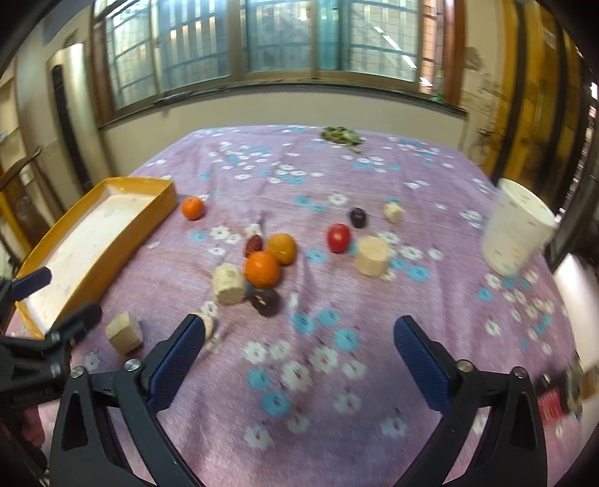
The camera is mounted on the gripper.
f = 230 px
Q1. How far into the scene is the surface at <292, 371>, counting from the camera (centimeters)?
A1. 16.1cm

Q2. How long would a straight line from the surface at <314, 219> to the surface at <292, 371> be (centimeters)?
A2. 19.1cm

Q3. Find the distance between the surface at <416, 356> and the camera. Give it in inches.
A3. 3.1in

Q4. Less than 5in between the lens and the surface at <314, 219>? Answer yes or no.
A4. no

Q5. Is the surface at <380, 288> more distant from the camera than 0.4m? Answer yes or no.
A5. no

